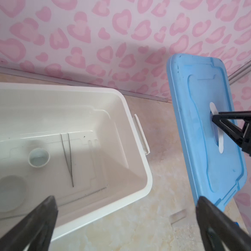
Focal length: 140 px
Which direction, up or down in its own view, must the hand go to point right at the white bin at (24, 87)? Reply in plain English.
Head up to aim at the white bin at (24, 87).
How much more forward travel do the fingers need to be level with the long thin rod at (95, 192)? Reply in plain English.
Looks like 0.214 meters.
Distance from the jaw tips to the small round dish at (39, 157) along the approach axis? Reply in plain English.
Around 0.219 meters to go.
